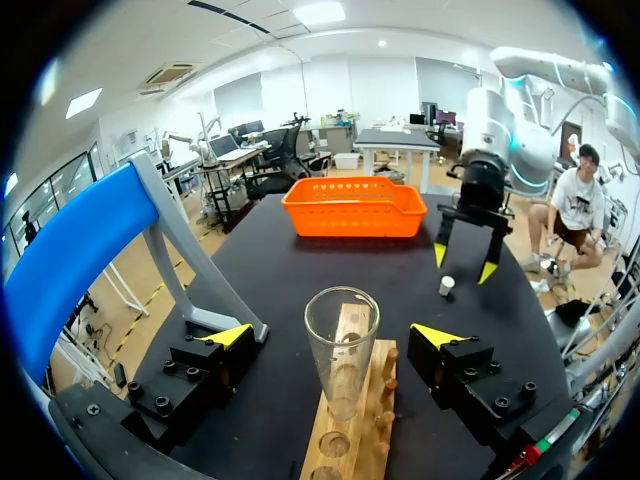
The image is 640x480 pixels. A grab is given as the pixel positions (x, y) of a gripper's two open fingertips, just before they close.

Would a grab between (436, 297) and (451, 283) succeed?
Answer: Yes

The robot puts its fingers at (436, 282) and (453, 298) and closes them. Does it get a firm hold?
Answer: Yes

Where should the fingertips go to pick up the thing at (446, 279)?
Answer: [[433, 285], [456, 295]]

